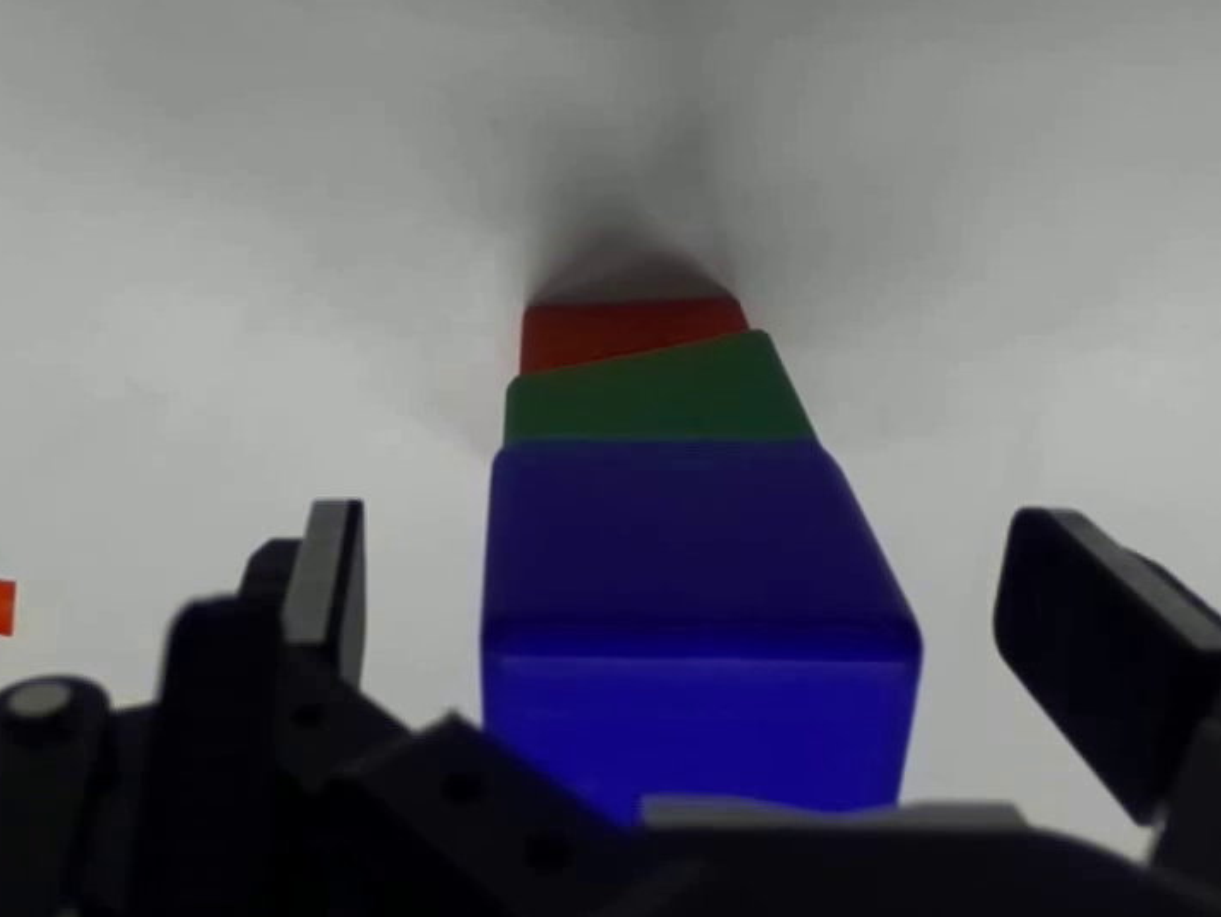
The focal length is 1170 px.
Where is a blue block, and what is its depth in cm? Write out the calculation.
Pixel: (698, 621)
Opposite edges: (483, 632), (919, 632)
Size in pixels = 919 − 483 = 436 px
Physical size ≈ 4.9 cm
Depth = focal length × physical size / size in pixels = 1170 × 4.9 / 436 = 13.1 cm
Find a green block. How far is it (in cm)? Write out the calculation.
Pixel: (707, 390)
Opposite edges: (508, 389), (791, 385)
Size in pixels = √((791 − 508)² + (389 − 385)²) = 283 px
Physical size ≈ 5.1 cm
Depth = focal length × physical size / size in pixels = 1170 × 5.1 / 283 = 21.1 cm
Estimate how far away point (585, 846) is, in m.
0.081
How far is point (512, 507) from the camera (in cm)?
15.6
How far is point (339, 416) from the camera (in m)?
0.291
